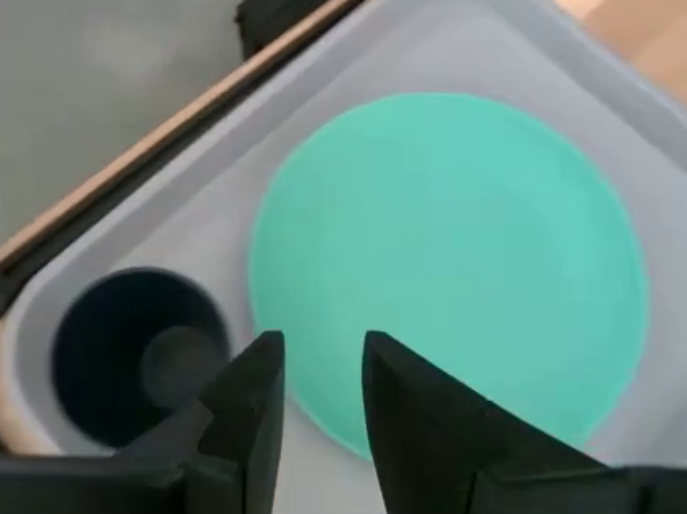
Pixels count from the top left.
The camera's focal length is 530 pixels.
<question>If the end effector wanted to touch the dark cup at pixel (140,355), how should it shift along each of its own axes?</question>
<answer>Left by 9.6 cm, then down by 11.9 cm, then forward by 20.3 cm</answer>
